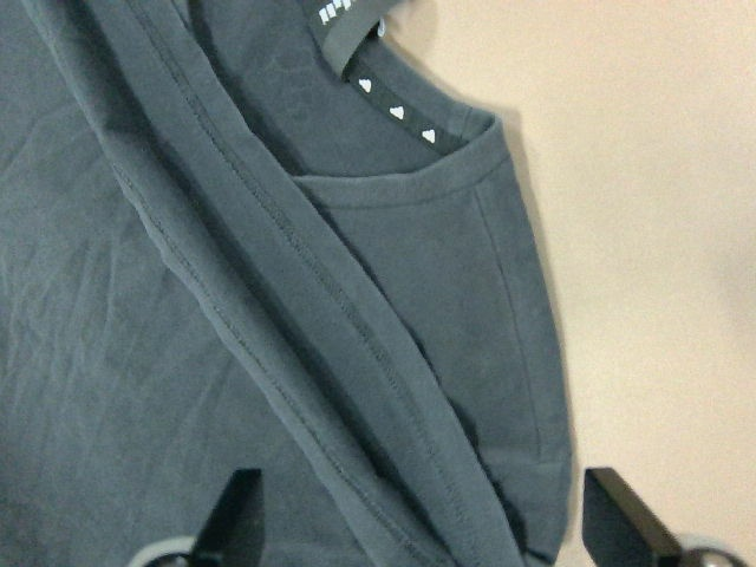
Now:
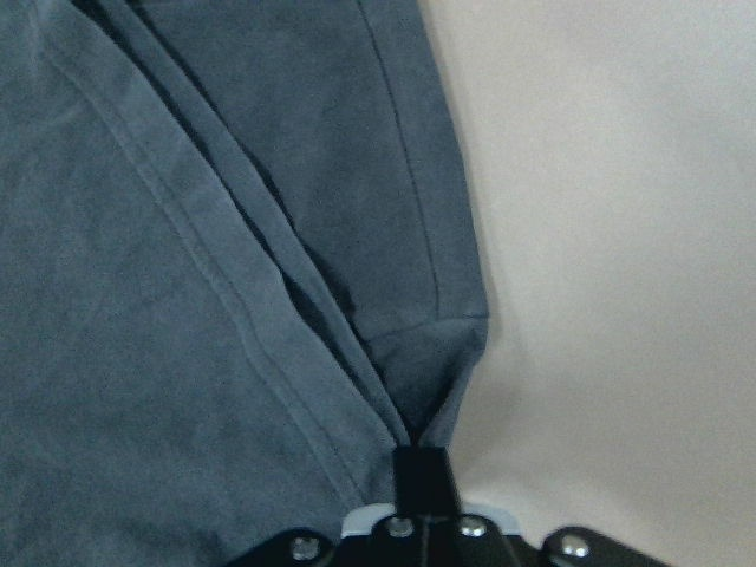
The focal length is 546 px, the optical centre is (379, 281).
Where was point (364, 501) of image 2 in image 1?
out of view
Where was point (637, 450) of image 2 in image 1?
out of view
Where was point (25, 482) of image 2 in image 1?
out of view
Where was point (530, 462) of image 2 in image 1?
out of view
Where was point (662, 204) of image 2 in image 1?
out of view
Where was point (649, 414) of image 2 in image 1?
out of view
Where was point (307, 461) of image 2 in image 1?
out of view
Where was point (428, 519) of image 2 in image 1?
on the gripper
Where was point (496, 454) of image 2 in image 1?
out of view
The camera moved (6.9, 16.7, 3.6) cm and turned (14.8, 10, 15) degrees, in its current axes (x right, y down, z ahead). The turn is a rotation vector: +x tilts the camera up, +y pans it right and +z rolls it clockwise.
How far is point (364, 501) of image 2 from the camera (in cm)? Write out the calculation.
In image 1: out of view, so can't triangulate
Depth by eye ~ 17.7 cm
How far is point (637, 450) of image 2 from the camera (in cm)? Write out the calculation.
In image 1: out of view, so can't triangulate
Depth by eye ~ 17.1 cm
